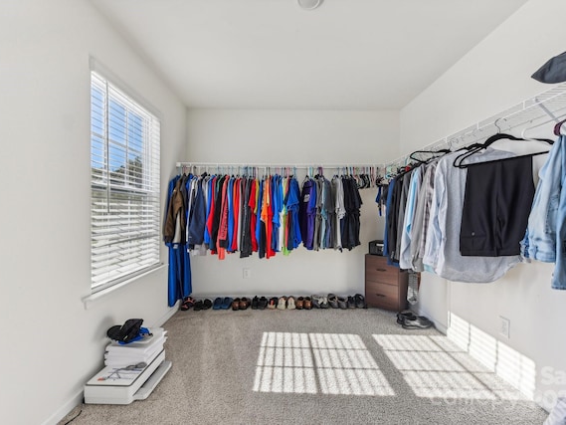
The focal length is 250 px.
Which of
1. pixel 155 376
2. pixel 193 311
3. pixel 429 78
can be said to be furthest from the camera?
pixel 193 311

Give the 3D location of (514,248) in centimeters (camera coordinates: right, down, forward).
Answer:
(124, 19, 133)

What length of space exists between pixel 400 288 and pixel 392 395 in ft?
4.77

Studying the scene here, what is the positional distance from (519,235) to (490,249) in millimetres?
150

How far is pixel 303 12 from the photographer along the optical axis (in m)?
1.69

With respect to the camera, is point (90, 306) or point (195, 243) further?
point (195, 243)

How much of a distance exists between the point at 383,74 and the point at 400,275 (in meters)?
2.16

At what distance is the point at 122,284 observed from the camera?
6.37 feet

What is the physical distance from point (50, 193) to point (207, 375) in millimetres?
1541

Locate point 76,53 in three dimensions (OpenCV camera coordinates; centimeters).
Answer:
(-126, -97, 156)

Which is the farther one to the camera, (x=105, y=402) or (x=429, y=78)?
(x=429, y=78)

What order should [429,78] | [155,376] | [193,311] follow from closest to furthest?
1. [155,376]
2. [429,78]
3. [193,311]

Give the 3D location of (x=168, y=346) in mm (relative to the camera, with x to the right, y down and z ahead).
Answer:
(-1008, 1186, 2241)

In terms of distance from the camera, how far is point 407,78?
2.52 meters

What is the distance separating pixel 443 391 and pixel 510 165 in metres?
1.49

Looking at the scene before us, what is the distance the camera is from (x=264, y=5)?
5.37 feet

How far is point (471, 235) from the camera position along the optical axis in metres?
1.48

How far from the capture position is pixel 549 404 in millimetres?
1449

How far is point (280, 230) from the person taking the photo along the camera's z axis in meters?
2.77

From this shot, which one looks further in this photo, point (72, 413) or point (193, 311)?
point (193, 311)

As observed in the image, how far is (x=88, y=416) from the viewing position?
1482mm

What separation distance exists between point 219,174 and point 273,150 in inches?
32.0

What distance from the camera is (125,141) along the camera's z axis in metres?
2.13
